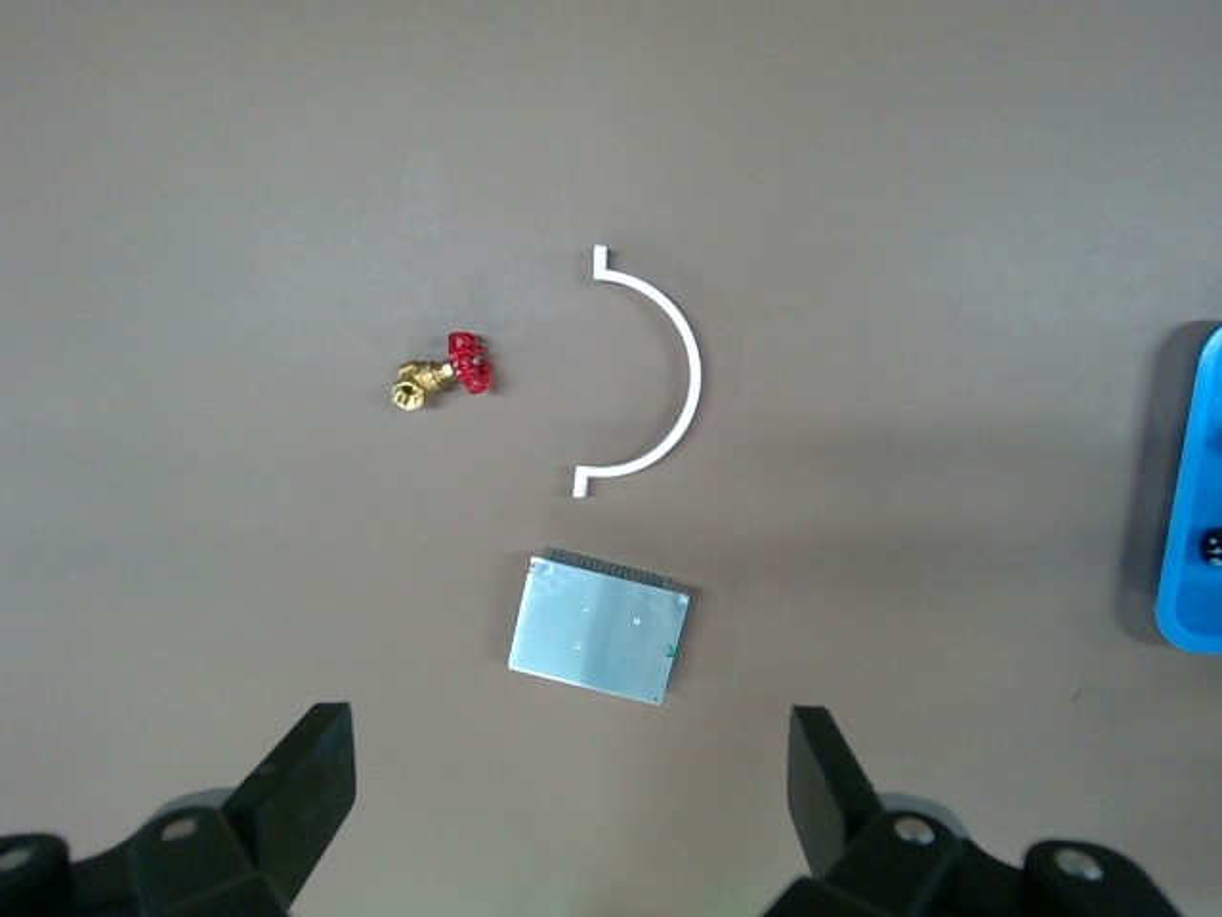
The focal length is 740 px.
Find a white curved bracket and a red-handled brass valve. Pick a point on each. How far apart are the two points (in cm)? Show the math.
White curved bracket: at (604, 272), depth ≈ 57.2 cm
Red-handled brass valve: at (468, 363), depth ≈ 56.5 cm
Difference across the image ≈ 12.6 cm
Depth difference = 57.2 − 56.5 = 0.7 cm
Total distance = √(difference across the image² + depth difference²) = √(12.6² + 0.7²) = 12.6 cm
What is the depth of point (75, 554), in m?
0.650
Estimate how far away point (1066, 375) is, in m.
0.583
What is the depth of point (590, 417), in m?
0.608
